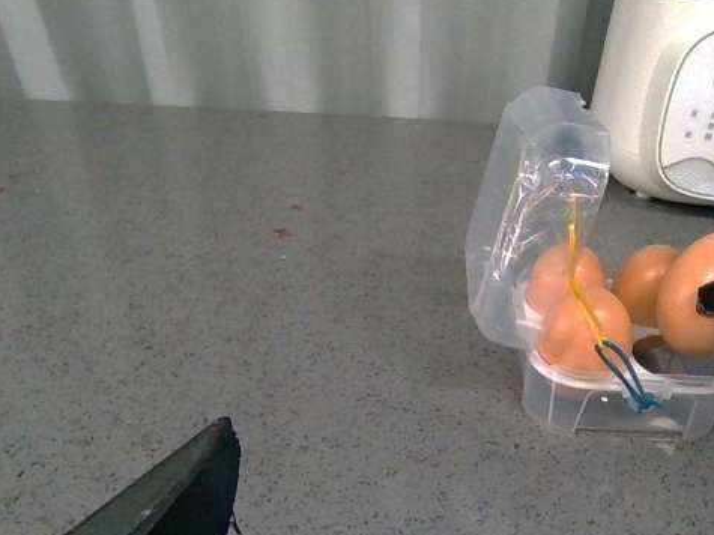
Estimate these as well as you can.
- To move the box at (611, 409) farther from the middle of the picture, which way would it have to go, right or left?
= right
- If the robot turned its wrist camera as little as possible so that the box at (611, 409) just slipped out of view, would it turn right or left?
= left
